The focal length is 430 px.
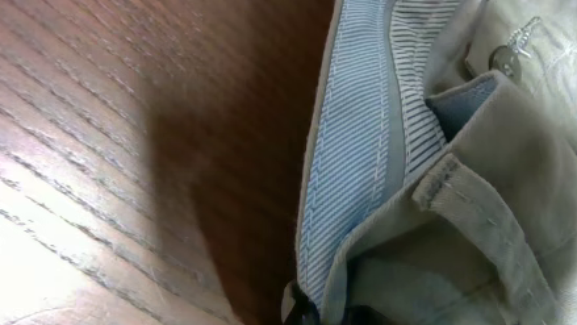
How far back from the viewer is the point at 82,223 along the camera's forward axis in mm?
130

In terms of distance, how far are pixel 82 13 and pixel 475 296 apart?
152 mm

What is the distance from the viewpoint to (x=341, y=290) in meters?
0.100

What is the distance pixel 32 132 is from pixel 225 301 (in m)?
0.076

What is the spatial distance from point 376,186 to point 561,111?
94mm

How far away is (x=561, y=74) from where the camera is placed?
0.504 ft

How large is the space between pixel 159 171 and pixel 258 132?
0.032m

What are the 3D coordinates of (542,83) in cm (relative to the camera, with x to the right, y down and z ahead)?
(9.6, -3.0, 15.3)

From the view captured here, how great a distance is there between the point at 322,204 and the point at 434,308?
6.9 cm

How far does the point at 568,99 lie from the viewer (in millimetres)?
156

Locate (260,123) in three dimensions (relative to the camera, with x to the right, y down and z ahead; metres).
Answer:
(-0.008, -0.012, 0.137)

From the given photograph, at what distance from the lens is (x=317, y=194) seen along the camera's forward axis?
0.362 feet

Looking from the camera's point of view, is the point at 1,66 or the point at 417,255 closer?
the point at 1,66

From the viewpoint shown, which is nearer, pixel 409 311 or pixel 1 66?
pixel 1 66

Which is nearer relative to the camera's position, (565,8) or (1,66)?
(1,66)

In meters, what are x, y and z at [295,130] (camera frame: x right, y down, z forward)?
(0.003, -0.010, 0.140)

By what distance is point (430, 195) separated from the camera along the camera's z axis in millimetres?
130

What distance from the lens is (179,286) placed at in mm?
140

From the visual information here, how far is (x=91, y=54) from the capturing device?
12.2 cm

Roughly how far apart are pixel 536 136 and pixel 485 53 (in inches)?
1.36

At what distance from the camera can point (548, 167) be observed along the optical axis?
0.144m
